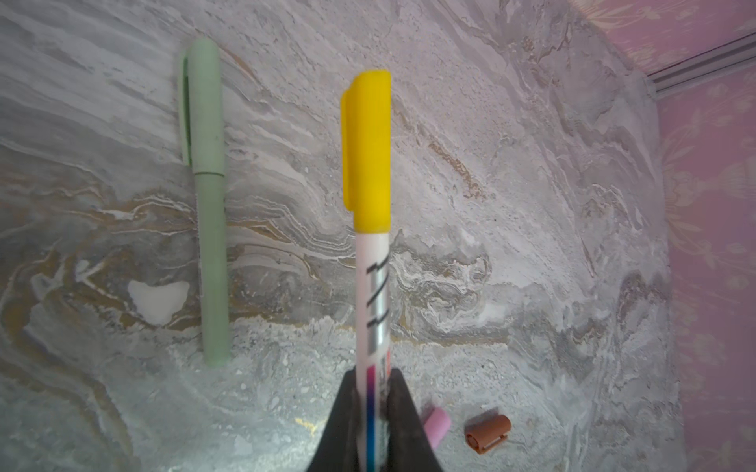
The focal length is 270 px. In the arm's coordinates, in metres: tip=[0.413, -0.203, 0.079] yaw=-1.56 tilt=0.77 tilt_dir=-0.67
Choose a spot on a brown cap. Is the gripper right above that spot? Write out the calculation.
Brown cap: pixel (486, 433)
Going straight down, the gripper lands at: (313, 340)
Gap right in the image ≈ 0.134 m
Gap up in the image ≈ -0.081 m
Image right, in the arm's axes = (cos(yaw), sin(yaw)) = (cos(-1.56), sin(-1.56)) = (0.011, -1.000)
Image up, in the arm's axes = (-sin(yaw), cos(yaw)) = (1.000, 0.011)
Move = gap right × image right + gap up × image up = 0.134 × (0.011, -1.000) + (-0.081) × (1.000, 0.011) = (-0.080, -0.135) m
New position = tip + move = (0.413, -0.203) + (-0.080, -0.135) = (0.333, -0.338) m
Length of the move = √((-0.080)² + (-0.135)²) = 0.157 m
Lined up (within 0.02 m)? 0.157 ≥ 0.02, so no
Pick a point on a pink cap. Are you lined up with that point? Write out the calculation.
Pink cap: pixel (439, 421)
Going straight down, the gripper lands at: (313, 340)
Gap right in the image ≈ 0.084 m
Gap up in the image ≈ -0.059 m
Image right, in the arm's axes = (cos(yaw), sin(yaw)) = (cos(-1.56), sin(-1.56)) = (0.011, -1.000)
Image up, in the arm's axes = (-sin(yaw), cos(yaw)) = (1.000, 0.011)
Move = gap right × image right + gap up × image up = 0.084 × (0.011, -1.000) + (-0.059) × (1.000, 0.011) = (-0.058, -0.085) m
New position = tip + move = (0.413, -0.203) + (-0.058, -0.085) = (0.355, -0.288) m
Length of the move = √((-0.058)² + (-0.085)²) = 0.103 m
Lined up (within 0.02 m)? 0.103 ≥ 0.02, so no
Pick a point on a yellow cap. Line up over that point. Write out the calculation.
Yellow cap: pixel (366, 99)
Going straight down, the gripper lands at: (313, 340)
Gap right in the image ≈ -0.018 m, after correcting for the viewing angle (in raw pixels, the point is right of the landing spot)
Gap up in the image ≈ 0.080 m
Image right, in the arm's axes = (cos(yaw), sin(yaw)) = (cos(-1.56), sin(-1.56)) = (0.011, -1.000)
Image up, in the arm's axes = (-sin(yaw), cos(yaw)) = (1.000, 0.011)
Move = gap right × image right + gap up × image up = -0.018 × (0.011, -1.000) + 0.080 × (1.000, 0.011) = (0.080, 0.019) m
New position = tip + move = (0.413, -0.203) + (0.080, 0.019) = (0.493, -0.184) m
Length of the move = √(0.080² + 0.019²) = 0.082 m
Lined up already (within 0.02 m)? 0.082 ≥ 0.02, so no
